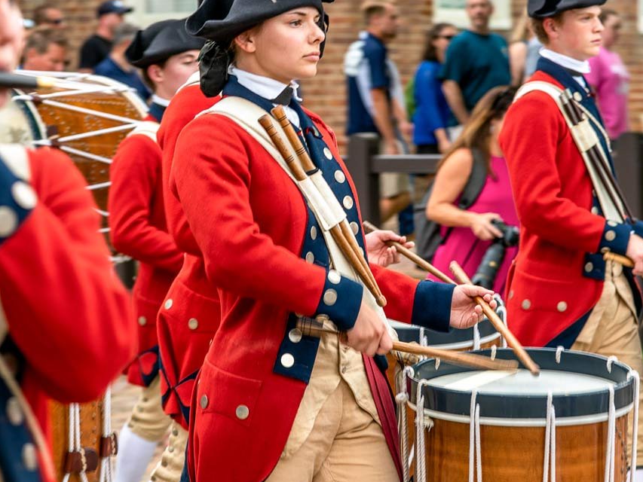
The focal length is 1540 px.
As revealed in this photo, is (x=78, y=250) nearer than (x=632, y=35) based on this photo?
Yes

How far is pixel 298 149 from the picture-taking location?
3836 millimetres

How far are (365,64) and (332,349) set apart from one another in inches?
326

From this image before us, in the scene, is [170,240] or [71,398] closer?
[71,398]

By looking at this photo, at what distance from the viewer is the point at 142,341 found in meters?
5.86

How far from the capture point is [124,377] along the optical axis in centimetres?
901

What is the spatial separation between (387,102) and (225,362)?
8.51 m

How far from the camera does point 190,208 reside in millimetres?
3757

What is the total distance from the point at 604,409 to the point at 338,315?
2.29 ft

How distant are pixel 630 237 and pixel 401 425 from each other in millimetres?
1489

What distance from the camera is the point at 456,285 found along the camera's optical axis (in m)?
4.03

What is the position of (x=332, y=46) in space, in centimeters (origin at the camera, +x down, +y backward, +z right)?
(-173, -1370, 9)

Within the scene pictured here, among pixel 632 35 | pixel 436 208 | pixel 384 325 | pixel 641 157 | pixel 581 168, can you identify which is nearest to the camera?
pixel 384 325

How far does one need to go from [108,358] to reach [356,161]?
7.99 m

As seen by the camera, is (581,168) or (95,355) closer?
(95,355)

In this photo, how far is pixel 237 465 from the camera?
3761mm

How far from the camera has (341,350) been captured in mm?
3877

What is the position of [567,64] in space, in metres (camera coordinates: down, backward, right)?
(-0.61, -5.29, 0.84)

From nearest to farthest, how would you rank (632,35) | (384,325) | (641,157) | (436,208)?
(384,325) < (436,208) < (641,157) < (632,35)

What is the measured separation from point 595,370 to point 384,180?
839cm

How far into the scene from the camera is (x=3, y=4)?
214cm

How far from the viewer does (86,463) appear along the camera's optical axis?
16.5 ft

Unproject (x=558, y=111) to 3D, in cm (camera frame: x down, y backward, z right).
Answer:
(-43, -514, 79)
